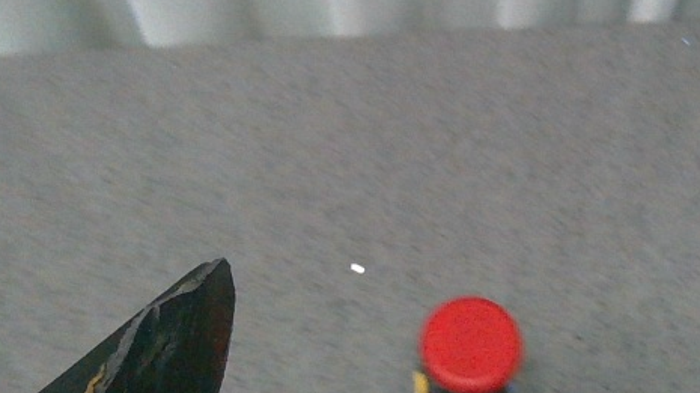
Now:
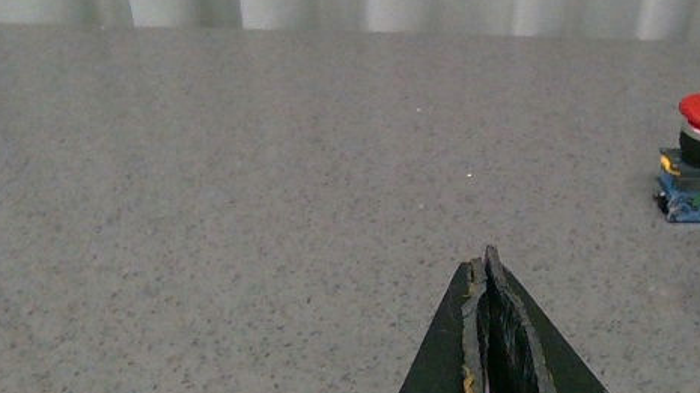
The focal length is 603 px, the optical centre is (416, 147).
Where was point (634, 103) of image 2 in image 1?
[457, 173]
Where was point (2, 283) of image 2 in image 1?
out of view
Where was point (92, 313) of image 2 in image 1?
out of view
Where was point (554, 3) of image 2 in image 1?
out of view
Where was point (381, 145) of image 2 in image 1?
[81, 305]
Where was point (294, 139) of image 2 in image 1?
out of view
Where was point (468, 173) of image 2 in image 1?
hidden
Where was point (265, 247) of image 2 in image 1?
out of view
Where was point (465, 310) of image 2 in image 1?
on the gripper
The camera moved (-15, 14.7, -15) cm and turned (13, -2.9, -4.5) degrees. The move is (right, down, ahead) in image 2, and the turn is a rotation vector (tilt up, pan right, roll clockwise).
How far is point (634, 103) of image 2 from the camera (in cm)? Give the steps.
Same point in image 1: (457, 173)
Lens distortion: small
With the camera's turn undone = (457, 173) rotated by (-13, 2.9, 4.5) degrees = (482, 319)
Shift in y = 319 - 103 = 216 px
Pixels from centre = 319 - 147 = 172 px
Depth = (focal length * move down - pixels from centre * move ahead) / shift = (603 * 14.7 - 172 * (-15)) / 216 = (8864.1 - (-2580)) / 216 = 11444.1 / 216 = 53.0 cm
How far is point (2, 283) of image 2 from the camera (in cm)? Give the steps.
Same point in image 1: out of view, so can't triangulate
Depth by eye ≈ 32.6 cm
